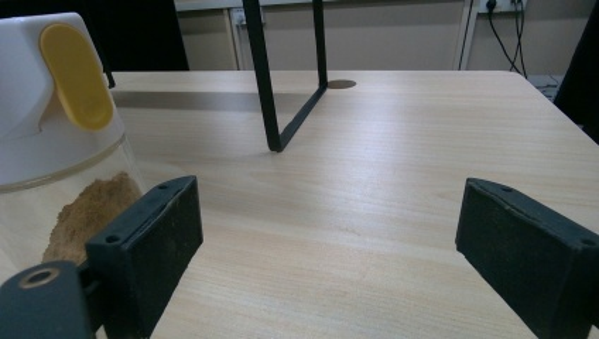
Input: farther from camera: the surface at (294, 143) or the surface at (120, 189)?
Output: surface at (294, 143)
Input: Tell me the depth offset from the surface at (219, 125) to the surface at (140, 24). (Unit: meters) Just the number.
Output: 0.91
Input: Give the 3D distance separating the surface at (294, 143) and the surface at (140, 24). (Unit: meters) Just the number.
Output: 1.35
Input: Quick one: depth of the surface at (197, 287)? (Unit: meters) Just the number.
Output: 0.21
Input: Estimate the extra distance from the camera to the surface at (215, 245) compared with the surface at (78, 106). (Unit: meters) Just the number.
Output: 0.12
